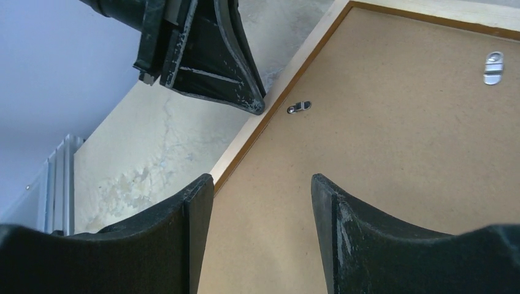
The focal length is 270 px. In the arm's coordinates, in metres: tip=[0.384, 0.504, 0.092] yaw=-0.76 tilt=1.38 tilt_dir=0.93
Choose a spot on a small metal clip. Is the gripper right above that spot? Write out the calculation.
Small metal clip: at (493, 70)
Spot straight below the gripper: (312, 205)
Gap right in the picture ≈ 0.130 m
Gap up in the picture ≈ 0.066 m
Picture right, in the arm's axes = (cos(yaw), sin(yaw)) = (cos(-0.76), sin(-0.76)) = (0.725, -0.689)
Picture up, in the arm's axes = (-sin(yaw), cos(yaw)) = (0.689, 0.725)
Move = gap right × picture right + gap up × picture up = 0.130 × (0.725, -0.689) + 0.066 × (0.689, 0.725) = (0.140, -0.042) m
Goal = tip + move = (0.384, 0.504) + (0.140, -0.042) = (0.524, 0.462) m
Length of the move = √(0.140² + (-0.042)²) = 0.146 m
Lined up (within 0.02 m)? 0.146 ≥ 0.02, so no
